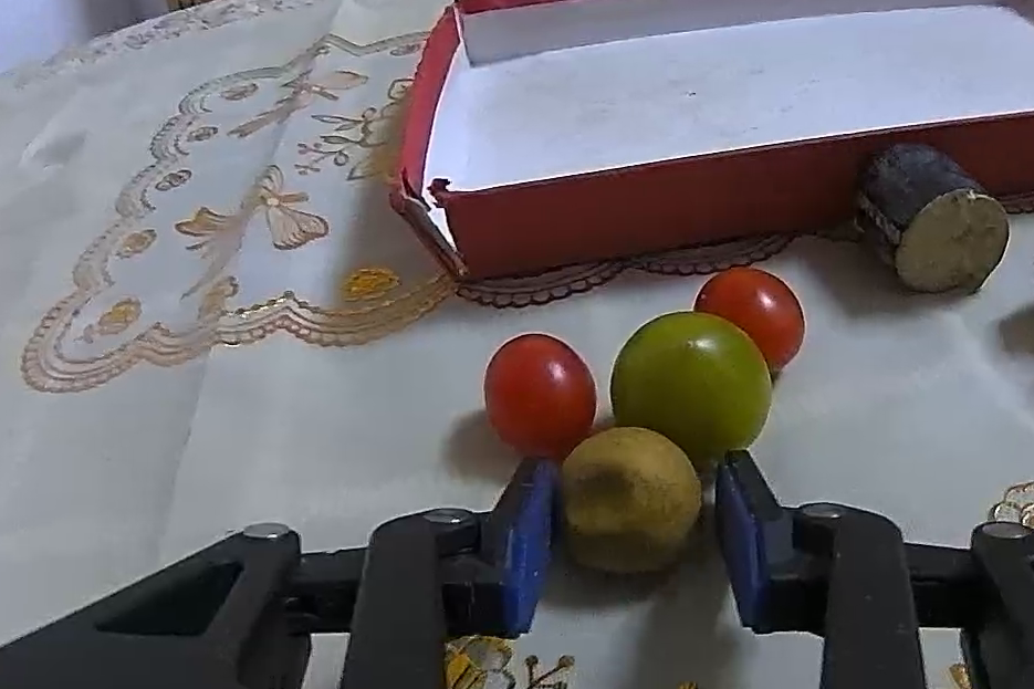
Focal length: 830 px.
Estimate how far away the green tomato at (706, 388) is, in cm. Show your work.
Physical size ≈ 3.2 cm
Endpoints: (623, 348), (766, 418)
Size in pixels = √((766 - 623)² + (418 - 348)²) = 159 px
Depth = focal length · physical size / size in pixels = 830 · 3.2 / 159 = 16.7 cm
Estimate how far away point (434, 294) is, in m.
0.238
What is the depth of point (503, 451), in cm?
18.4
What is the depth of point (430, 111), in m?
0.290
